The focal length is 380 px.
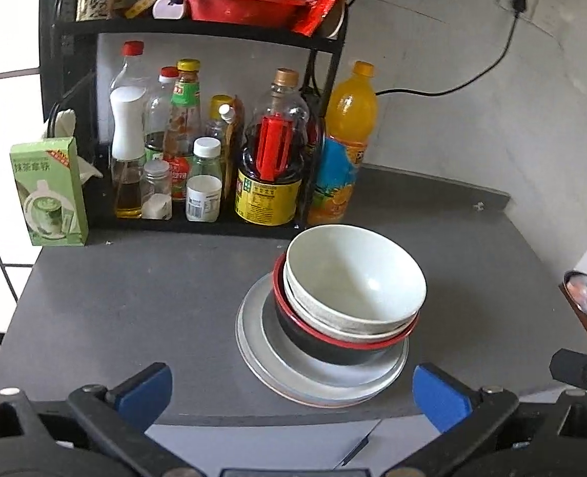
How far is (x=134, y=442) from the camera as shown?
6.5 cm

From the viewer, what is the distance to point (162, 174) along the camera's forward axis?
1.753 feet

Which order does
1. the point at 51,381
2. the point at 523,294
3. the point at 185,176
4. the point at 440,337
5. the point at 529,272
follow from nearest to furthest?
the point at 51,381 → the point at 440,337 → the point at 185,176 → the point at 523,294 → the point at 529,272

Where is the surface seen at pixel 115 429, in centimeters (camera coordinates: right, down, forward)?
(-3.9, 4.1, 6.9)

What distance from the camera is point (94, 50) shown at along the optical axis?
545 mm

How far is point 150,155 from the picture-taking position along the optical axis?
0.566 metres

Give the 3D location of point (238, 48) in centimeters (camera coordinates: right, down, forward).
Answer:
(-9.6, -33.5, 60.6)

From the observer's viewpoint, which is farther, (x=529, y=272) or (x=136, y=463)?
(x=529, y=272)

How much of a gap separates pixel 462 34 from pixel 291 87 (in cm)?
40.0

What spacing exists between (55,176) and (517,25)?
0.876 meters

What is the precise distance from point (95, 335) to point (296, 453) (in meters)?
0.336

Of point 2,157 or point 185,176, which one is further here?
point 2,157

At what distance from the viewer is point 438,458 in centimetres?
6.1

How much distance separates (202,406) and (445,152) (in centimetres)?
71.8

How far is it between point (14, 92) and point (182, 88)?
0.414 meters

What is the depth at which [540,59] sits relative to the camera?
65.3 cm

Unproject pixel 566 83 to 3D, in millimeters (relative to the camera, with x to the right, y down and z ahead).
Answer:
(650, -394, 691)

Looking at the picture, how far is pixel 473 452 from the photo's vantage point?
6.3 cm

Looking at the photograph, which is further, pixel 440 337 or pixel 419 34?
pixel 419 34

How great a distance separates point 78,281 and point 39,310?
72mm

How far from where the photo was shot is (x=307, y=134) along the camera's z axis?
56.0cm

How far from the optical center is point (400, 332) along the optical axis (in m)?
0.370

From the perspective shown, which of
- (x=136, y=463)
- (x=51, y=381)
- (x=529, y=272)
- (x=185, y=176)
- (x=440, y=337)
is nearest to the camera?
(x=136, y=463)
